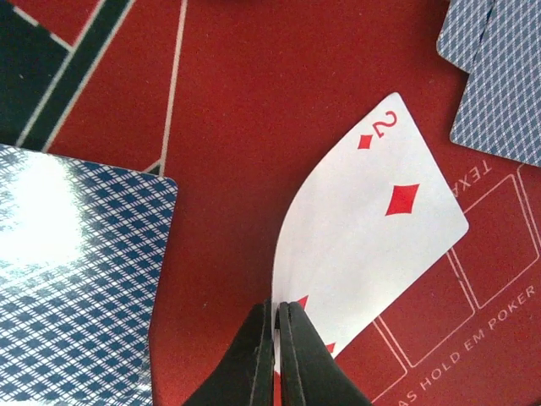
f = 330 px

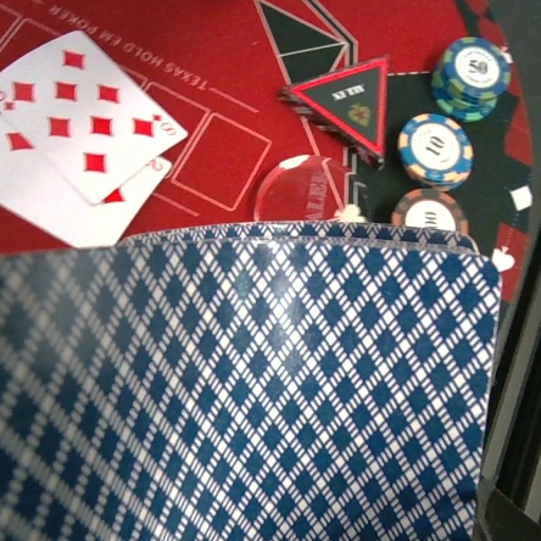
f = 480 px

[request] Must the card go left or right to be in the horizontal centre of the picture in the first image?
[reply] left
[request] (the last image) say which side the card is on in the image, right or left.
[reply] left
